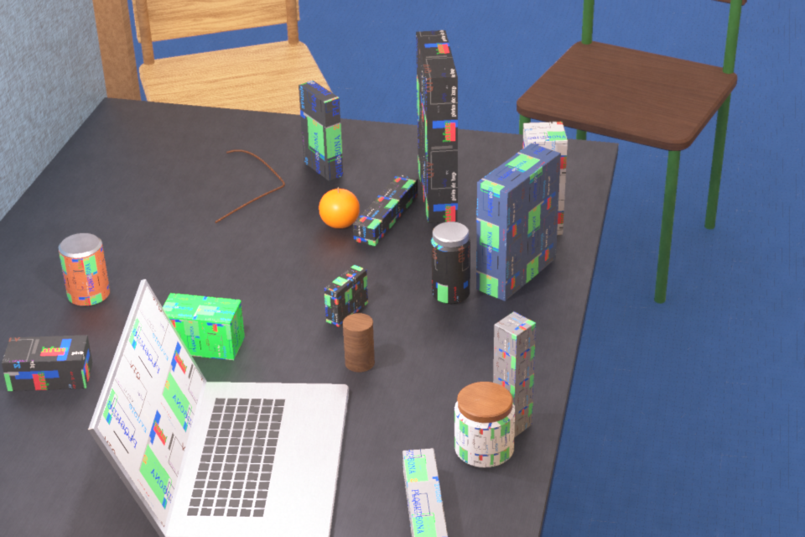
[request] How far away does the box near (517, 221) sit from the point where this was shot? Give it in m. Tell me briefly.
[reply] Roughly 2.42 metres.
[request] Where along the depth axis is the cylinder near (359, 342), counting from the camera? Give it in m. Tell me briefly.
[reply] Somewhere near 2.29 metres.
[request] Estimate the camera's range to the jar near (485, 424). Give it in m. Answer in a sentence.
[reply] It's 2.08 metres away.
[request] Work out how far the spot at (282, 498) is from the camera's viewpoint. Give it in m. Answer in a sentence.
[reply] The spot at (282, 498) sits about 2.07 metres away.
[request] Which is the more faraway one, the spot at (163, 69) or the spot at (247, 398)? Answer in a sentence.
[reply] The spot at (163, 69) is further.
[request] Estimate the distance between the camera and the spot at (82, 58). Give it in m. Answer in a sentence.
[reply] I'd estimate 3.01 metres.
